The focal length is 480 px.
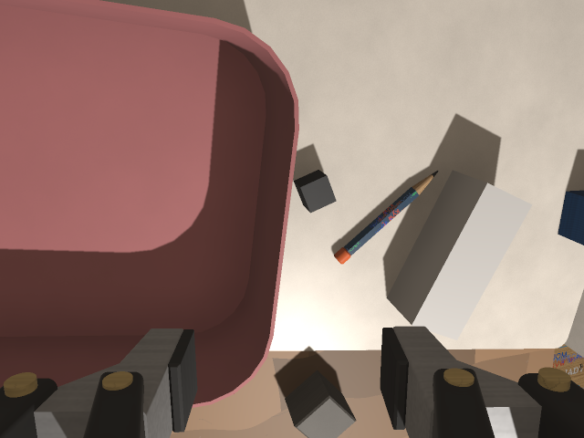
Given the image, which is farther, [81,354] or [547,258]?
[547,258]

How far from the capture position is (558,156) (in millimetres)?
393

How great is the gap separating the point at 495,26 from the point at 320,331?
26.3cm

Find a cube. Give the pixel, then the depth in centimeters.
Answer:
[315,191], 33.1 centimeters

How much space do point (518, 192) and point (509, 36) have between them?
0.401 feet

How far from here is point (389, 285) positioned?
1.282ft

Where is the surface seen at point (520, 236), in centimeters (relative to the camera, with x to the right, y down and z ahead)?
(19.2, 1.5, 40.7)

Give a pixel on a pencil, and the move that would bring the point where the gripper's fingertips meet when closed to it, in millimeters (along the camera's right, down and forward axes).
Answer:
[382,220], offset (69, -28, 260)

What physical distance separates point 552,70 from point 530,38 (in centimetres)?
3.2

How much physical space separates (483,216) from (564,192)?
11.6 centimetres

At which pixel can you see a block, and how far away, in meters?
[456, 254], 0.343 meters

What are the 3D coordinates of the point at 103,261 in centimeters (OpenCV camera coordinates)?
(-12.8, 2.9, 32.8)

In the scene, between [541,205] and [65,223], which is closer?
[65,223]

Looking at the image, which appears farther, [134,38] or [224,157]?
[224,157]

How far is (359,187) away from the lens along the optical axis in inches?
14.15

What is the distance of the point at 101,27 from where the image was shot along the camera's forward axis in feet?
0.942

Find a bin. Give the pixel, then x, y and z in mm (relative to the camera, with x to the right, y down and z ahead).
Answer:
[140,188], at (-100, -20, 320)

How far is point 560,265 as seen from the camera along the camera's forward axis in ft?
1.400

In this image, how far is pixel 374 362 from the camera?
411 millimetres

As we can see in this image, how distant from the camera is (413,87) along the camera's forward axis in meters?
0.347

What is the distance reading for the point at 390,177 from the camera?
363 millimetres
